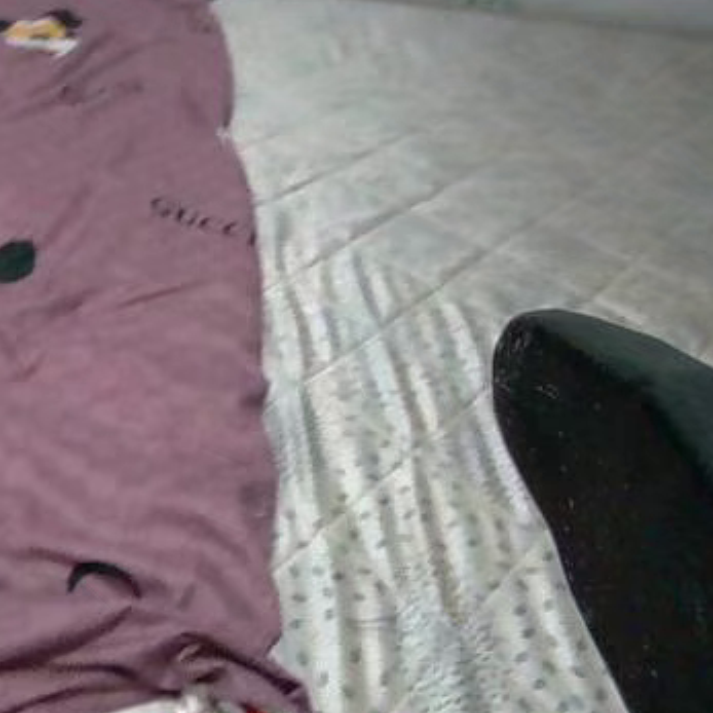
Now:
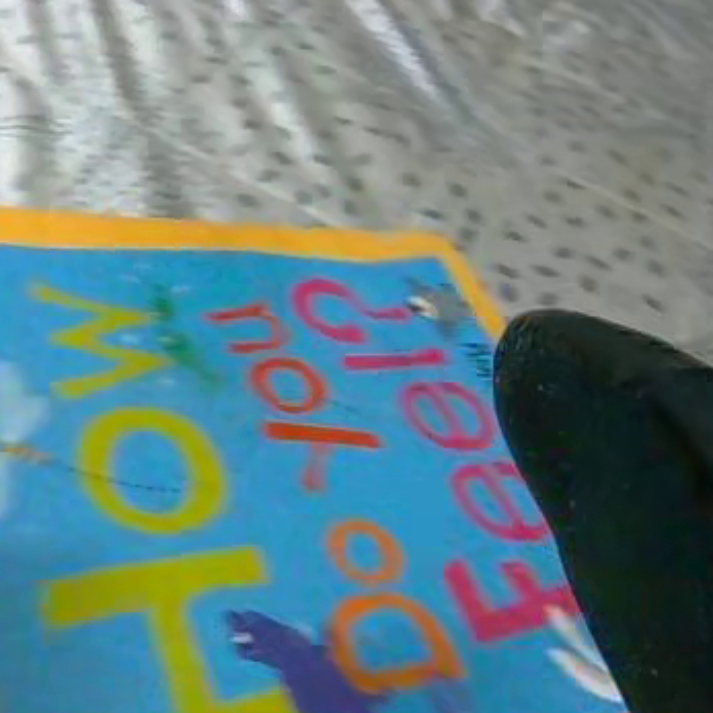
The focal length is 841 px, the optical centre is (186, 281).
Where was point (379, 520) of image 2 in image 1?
out of view
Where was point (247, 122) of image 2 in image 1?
[526, 629]
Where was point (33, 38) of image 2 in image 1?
[384, 541]
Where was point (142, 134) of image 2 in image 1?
[457, 639]
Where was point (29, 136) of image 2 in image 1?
[386, 636]
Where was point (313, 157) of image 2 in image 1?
[572, 669]
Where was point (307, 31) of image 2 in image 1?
hidden
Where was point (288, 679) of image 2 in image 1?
out of view
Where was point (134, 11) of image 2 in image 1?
[448, 514]
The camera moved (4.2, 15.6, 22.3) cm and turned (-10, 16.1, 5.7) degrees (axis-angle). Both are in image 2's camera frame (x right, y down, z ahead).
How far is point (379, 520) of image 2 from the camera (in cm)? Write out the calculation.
Same point in image 1: out of view, so can't triangulate
Estimated depth ≈ 18.4 cm
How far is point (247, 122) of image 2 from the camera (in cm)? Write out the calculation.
Same point in image 1: (526, 629)
Lens distortion: small
Without the rotation = (526, 629) rotated by (10, -16.1, -5.7) degrees = (285, 429)
Parallax in y = 429 − 122 = 307 px
Pixels from centre = 429 − 281 = 148 px
Depth = (focal length × move down − pixels from centre × move ahead) / parallax = (841 × 15.6 − 148 × 22.3) / 307 = (13119.6 − 3300.4) / 307 = 9819.2 / 307 = 32.0 cm
